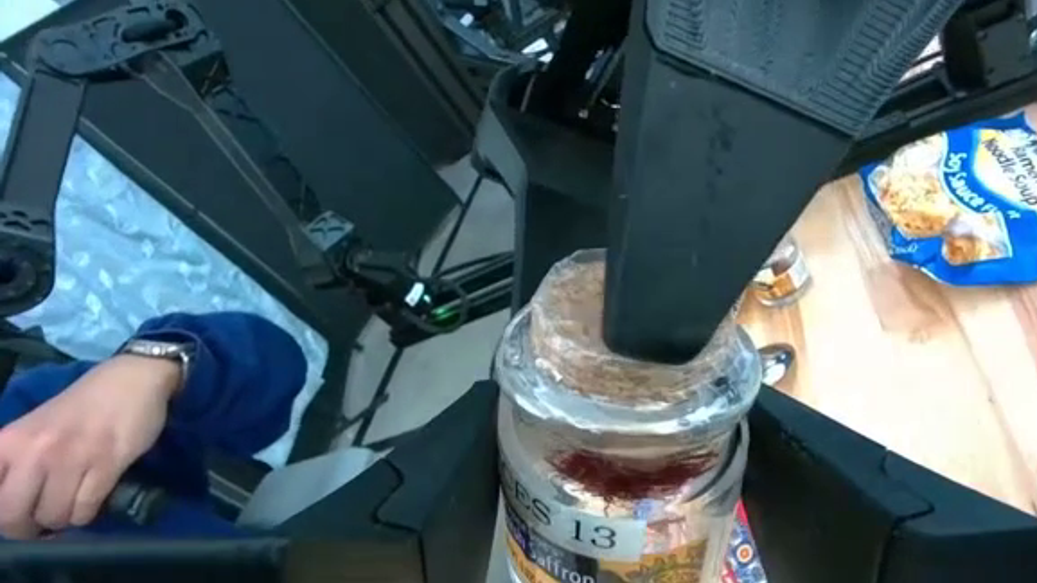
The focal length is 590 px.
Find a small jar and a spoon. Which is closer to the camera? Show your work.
Small jar: pixel (620, 427), depth ≈ 7.3 cm
Spoon: pixel (777, 353), depth ≈ 38.5 cm
Comparison: 7.3 < 38.5
Closer: small jar
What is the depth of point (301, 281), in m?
2.827
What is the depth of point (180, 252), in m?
2.327
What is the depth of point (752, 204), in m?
0.070
